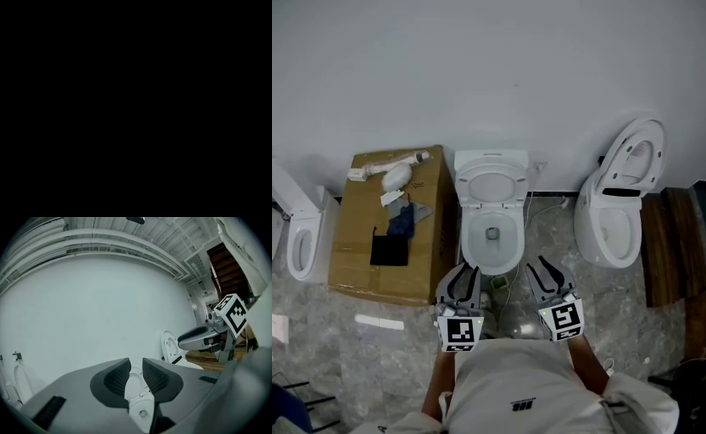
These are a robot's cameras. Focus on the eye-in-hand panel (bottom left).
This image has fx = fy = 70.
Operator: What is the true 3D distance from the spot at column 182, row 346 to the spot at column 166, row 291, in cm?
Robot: About 171.4 centimetres.
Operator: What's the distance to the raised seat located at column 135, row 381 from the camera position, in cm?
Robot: About 56.1 centimetres.
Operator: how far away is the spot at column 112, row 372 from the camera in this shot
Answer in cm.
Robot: About 7.1 centimetres.
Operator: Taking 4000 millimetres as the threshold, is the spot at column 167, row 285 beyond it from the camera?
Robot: No.
